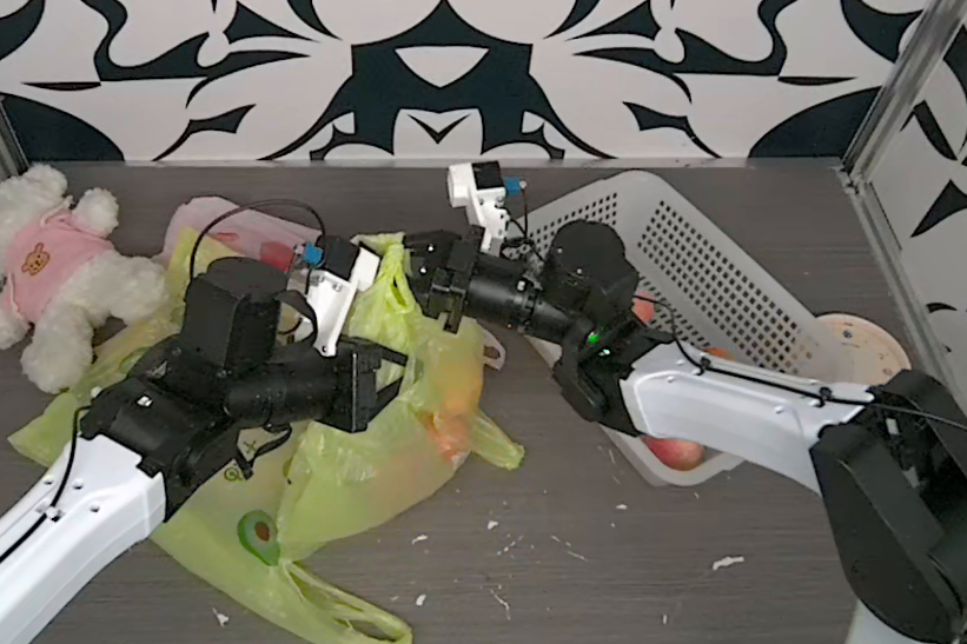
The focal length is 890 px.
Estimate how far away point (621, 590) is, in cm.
86.6
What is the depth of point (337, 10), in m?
1.089
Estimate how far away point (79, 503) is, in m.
0.507
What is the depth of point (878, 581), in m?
0.508
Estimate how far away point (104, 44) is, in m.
1.121
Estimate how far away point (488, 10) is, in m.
1.093
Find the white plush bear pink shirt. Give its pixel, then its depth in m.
(58, 263), 1.004 m
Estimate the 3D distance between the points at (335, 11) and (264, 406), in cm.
60.6
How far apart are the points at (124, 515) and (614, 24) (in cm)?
84.7
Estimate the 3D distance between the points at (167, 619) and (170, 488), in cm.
37.4
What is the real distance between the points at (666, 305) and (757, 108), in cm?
32.9
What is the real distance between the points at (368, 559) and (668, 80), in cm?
71.8
